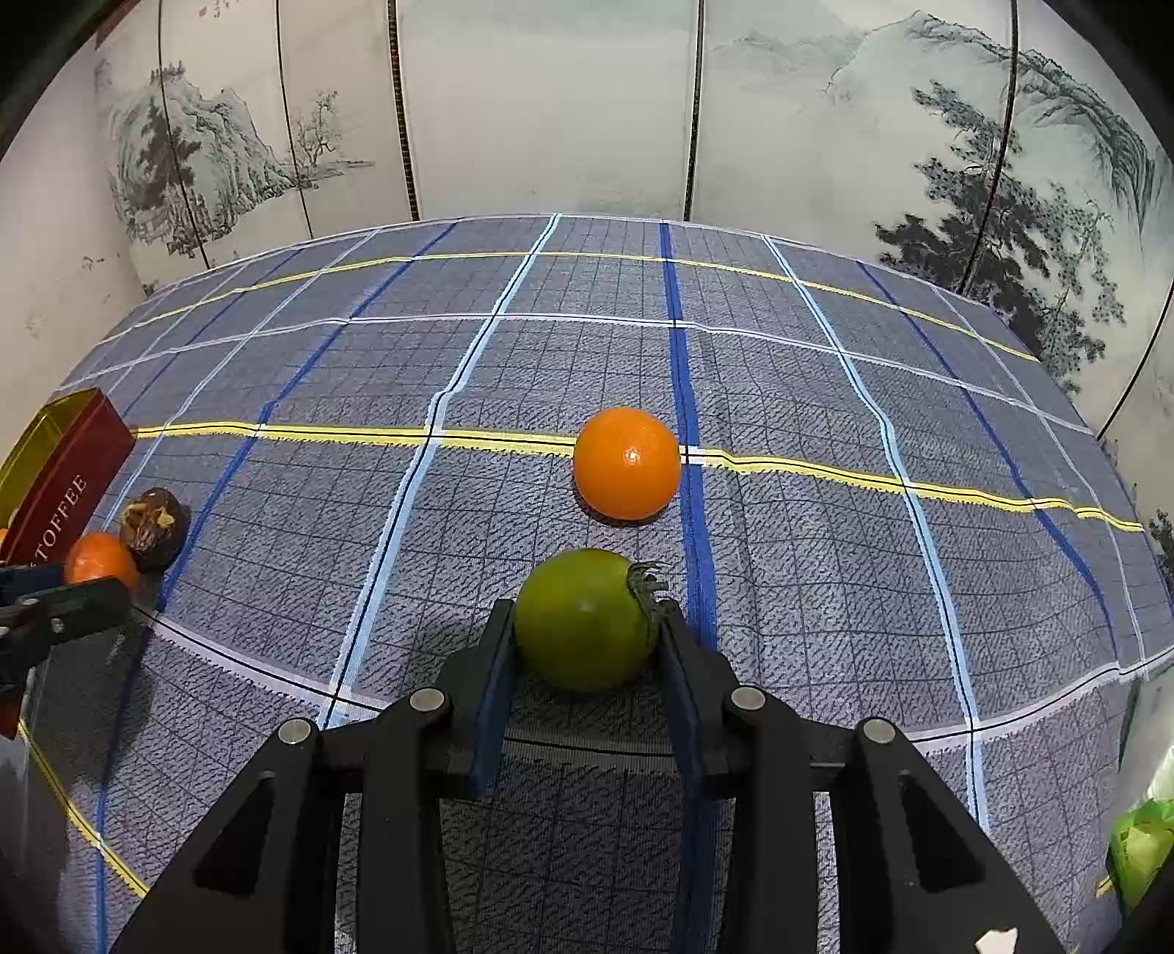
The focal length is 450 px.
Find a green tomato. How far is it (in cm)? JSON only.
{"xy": [584, 621], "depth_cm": 9.6}
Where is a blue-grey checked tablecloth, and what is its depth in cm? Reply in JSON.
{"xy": [514, 353], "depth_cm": 21.7}
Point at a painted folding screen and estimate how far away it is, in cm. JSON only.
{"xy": [551, 111], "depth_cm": 52.3}
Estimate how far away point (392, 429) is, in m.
0.183
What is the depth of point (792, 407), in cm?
19.1
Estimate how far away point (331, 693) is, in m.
0.110
